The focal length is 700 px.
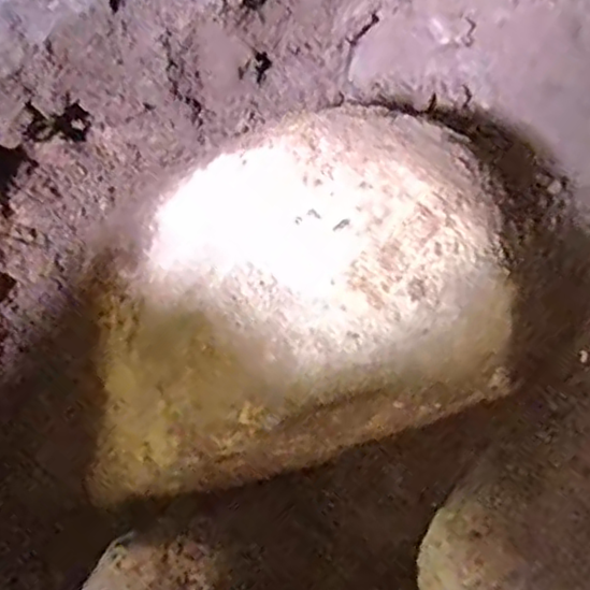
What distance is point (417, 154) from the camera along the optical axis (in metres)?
0.409

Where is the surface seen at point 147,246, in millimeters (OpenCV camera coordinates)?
(-109, -36, 513)

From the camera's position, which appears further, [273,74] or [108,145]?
[108,145]

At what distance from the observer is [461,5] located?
453mm

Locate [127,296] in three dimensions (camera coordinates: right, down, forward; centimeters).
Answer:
(-12.4, 0.1, 51.2)

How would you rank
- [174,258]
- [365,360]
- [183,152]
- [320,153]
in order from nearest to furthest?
[365,360]
[320,153]
[174,258]
[183,152]

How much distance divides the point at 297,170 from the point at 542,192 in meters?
0.162

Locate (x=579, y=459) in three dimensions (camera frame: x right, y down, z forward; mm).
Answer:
(169, 98, 428)

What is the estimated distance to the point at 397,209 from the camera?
0.392m

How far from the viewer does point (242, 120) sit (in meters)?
0.548

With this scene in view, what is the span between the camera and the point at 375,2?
480mm

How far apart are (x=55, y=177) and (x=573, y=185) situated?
1.297 ft

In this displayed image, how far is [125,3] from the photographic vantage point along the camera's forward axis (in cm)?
44.2

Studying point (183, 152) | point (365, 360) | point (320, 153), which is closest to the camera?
point (365, 360)

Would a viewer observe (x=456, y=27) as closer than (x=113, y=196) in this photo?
Yes

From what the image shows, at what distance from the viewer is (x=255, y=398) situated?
419 millimetres

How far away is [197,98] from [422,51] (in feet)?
0.544

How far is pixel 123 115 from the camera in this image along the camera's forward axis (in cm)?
52.4

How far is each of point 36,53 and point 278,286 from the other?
8.91 inches

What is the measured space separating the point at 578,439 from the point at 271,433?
18.7cm

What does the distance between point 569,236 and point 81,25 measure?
13.61 inches

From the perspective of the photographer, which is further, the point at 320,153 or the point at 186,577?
the point at 186,577

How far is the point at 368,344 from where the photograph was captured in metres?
0.384
